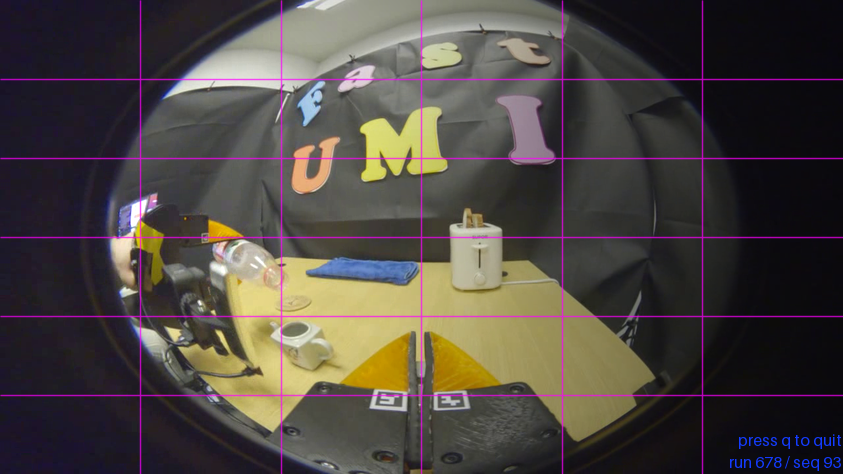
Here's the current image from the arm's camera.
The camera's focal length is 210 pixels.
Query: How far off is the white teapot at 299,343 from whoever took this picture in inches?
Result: 7.2 in
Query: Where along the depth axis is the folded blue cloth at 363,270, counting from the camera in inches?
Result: 23.5 in
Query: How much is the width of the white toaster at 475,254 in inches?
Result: 4.5 in
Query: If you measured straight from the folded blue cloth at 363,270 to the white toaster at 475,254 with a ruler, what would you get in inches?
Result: 13.1 in
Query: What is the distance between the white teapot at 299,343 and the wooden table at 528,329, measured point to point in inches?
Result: 12.6 in
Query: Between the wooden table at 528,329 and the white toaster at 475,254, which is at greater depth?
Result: The white toaster
